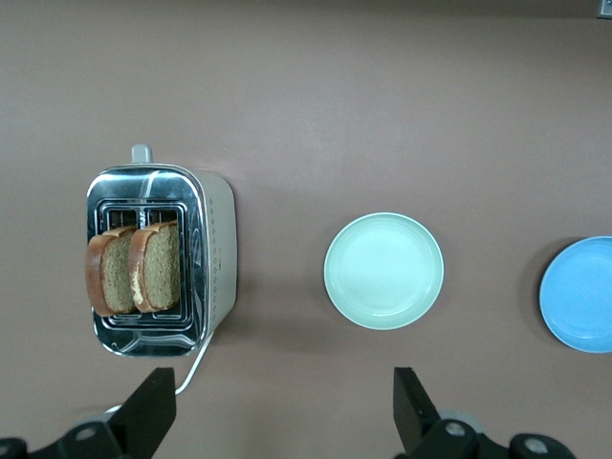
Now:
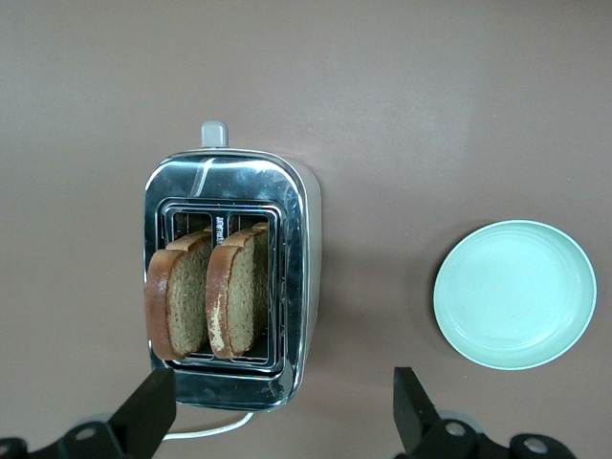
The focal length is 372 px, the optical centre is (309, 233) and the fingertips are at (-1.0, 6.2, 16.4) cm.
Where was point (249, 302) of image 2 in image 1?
[166, 273]
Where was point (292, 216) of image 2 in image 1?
[193, 209]
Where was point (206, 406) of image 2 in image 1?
[138, 355]
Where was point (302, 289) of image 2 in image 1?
[204, 261]
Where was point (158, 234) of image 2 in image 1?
[97, 226]
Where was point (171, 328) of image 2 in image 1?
[105, 290]
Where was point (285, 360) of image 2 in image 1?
[194, 315]
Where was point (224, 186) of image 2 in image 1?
[144, 190]
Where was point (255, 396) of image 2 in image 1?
[174, 344]
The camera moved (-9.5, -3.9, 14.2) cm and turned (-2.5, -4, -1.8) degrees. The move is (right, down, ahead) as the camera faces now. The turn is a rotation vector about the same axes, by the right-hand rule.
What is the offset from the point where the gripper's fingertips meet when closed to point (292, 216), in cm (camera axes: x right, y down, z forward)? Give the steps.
Same point in image 1: (193, 209)
Lens distortion: small
Corrected for the turn = (193, 209) rotated by (2.5, 4, 1.8) degrees = (222, 190)
Parallax in x = 222 - 292 = -70 px
Pixels from centre = 222 - 309 = -87 px
Depth = (focal length · move right - pixels from centre · move ahead) / parallax = (372 · (-9.5) - (-87) · 14.2) / (-70) = (-3534 - (-1235.4)) / (-70) = -2298.6 / (-70) = 32.8 cm
Right of the camera = (x - centre x) · depth / focal length = (292 - 309) · 32.8 / 372 = -1.5 cm
Down from the camera = (y - centre y) · depth / focal length = (216 - 233) · 32.8 / 372 = -1.5 cm
From the fingertips = (right, down, depth) - fingertips = (-1.5, -1.5, 32.8) - (-1.0, 6.2, 16.4) = (-0.5, -7.7, 16.4) cm
Between the fingers? no
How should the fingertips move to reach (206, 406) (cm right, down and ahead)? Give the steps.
Same point in image 1: (138, 355)
Lens distortion: small
Corrected for the turn = (138, 355) rotated by (2.5, 4, 1.8) degrees = (167, 329)
Parallax in y = 329 - 406 = -77 px
Pixels from centre = 329 - 233 = 96 px
Depth = (focal length · move down - pixels from centre · move ahead) / parallax = (372 · (-3.9) - 96 · 14.2) / (-77) = (-1450.8 - 1363.2) / (-77) = -2814 / (-77) = 36.5 cm
Right of the camera ≈ -10.2 cm
Down from the camera ≈ 17.2 cm
From the fingertips = (right, down, depth) - fingertips = (-10.2, 17.2, 36.5) - (-1.0, 6.2, 16.4) = (-9.2, 11.0, 20.1) cm
Between the fingers? no
